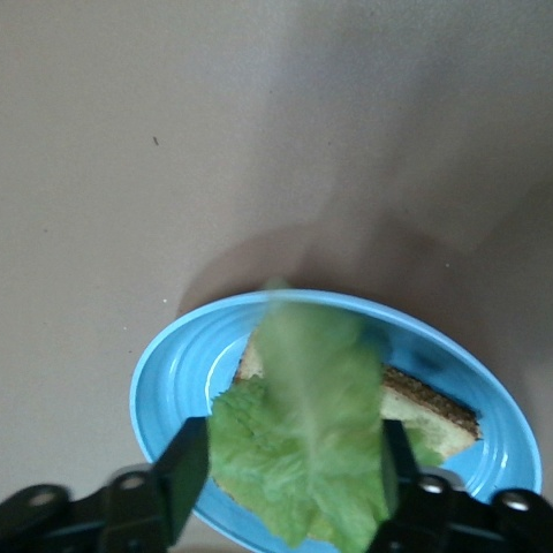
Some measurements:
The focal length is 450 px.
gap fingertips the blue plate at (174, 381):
8.8cm
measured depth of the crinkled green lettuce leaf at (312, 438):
19.7cm
